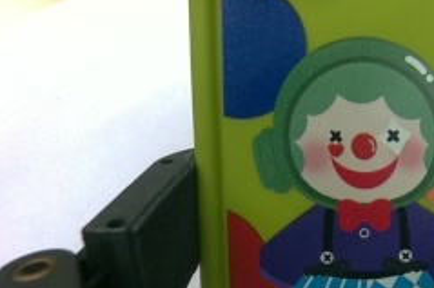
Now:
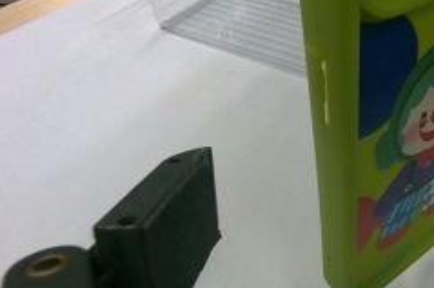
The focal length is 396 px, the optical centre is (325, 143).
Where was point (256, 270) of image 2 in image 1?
hidden
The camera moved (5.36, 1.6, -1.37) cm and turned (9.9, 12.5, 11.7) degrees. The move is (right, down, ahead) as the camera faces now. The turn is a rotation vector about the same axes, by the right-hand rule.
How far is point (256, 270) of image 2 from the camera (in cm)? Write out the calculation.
In image 1: hidden, so can't triangulate
Depth by eye ≈ 19.0 cm
